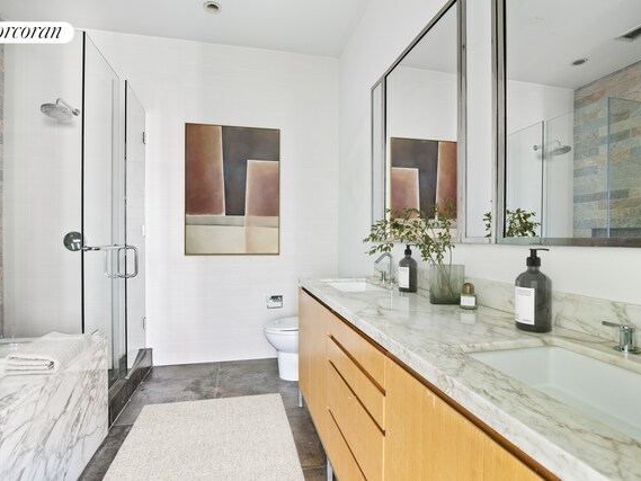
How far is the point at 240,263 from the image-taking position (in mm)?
2983

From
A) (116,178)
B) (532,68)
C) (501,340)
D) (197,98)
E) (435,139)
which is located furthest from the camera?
(197,98)

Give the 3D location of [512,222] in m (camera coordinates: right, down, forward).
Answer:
(0.66, -0.06, 1.18)

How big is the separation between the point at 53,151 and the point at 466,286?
7.29 ft

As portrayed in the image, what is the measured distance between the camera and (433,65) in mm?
1644

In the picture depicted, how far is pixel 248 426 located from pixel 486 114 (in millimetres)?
1991

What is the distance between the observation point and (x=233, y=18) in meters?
2.59

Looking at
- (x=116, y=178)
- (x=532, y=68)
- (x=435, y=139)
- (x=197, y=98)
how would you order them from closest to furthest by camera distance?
(x=532, y=68)
(x=435, y=139)
(x=116, y=178)
(x=197, y=98)

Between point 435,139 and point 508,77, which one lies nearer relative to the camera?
point 508,77

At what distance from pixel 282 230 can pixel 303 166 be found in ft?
2.06

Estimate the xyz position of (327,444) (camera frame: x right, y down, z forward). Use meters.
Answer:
(0.03, 0.89, 1.47)

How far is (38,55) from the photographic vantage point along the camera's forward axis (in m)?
1.83

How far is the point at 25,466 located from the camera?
1.16m

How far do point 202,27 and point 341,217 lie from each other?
1.94 metres

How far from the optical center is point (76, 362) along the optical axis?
1562 millimetres

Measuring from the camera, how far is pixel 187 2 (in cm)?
242

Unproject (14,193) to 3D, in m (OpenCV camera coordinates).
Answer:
(-1.71, -0.26, 1.83)

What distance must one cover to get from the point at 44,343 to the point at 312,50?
293cm

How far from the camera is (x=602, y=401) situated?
0.75 m

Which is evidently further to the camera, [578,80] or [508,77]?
[508,77]

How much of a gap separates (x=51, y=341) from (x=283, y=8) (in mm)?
2589

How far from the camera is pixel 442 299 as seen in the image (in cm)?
136

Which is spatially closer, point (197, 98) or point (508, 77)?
point (508, 77)
